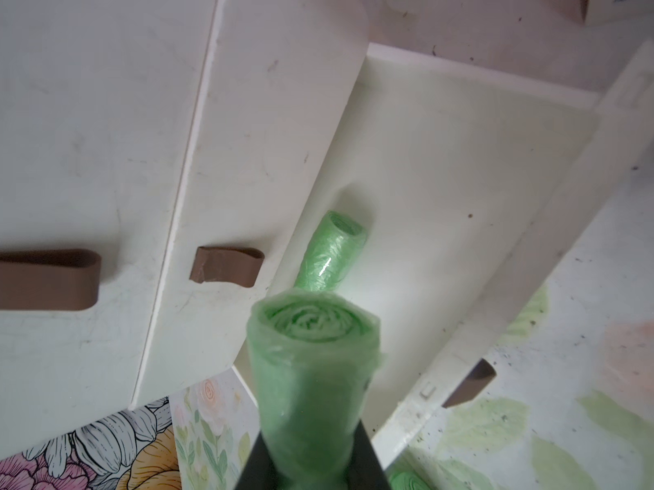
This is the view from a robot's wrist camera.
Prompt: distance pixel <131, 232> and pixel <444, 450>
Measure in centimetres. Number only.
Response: 23.9

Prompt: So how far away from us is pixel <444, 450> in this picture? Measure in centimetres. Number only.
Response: 20.1

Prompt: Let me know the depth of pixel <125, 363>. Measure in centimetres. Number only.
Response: 14.8

